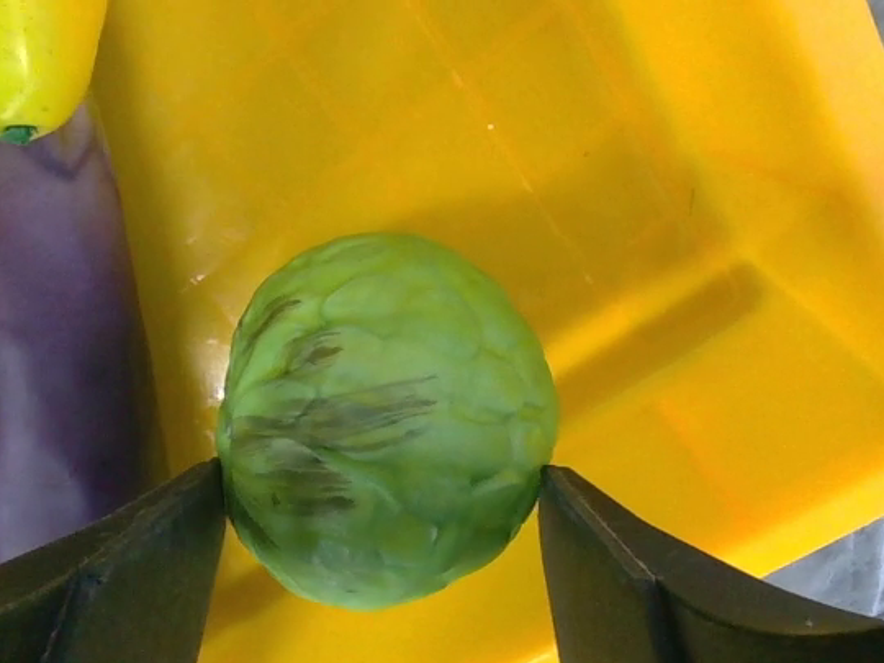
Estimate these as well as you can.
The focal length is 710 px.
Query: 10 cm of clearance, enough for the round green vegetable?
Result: yep
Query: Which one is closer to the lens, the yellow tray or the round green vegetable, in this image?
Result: round green vegetable
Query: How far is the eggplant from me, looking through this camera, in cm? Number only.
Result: 14.2
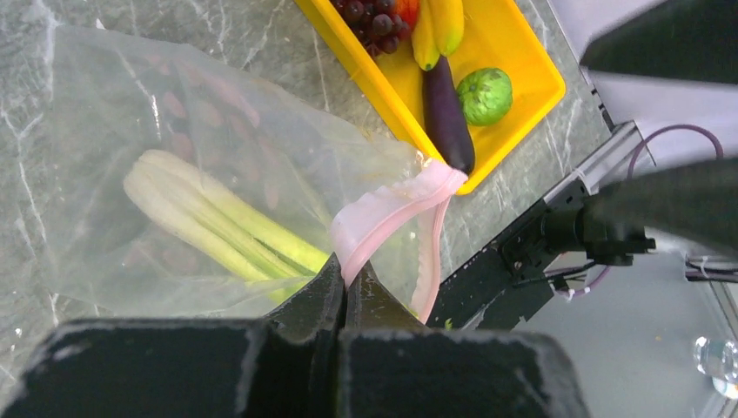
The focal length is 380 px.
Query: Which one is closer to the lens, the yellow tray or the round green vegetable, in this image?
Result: round green vegetable
